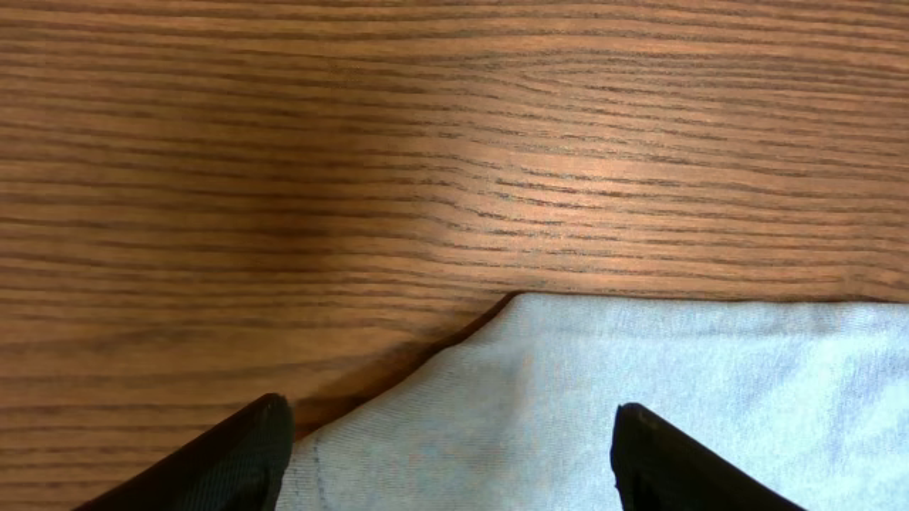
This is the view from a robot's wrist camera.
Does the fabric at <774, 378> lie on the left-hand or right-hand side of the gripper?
right

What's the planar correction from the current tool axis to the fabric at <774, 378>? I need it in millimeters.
101 to the right and 26 down

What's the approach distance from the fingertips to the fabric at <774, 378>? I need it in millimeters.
42

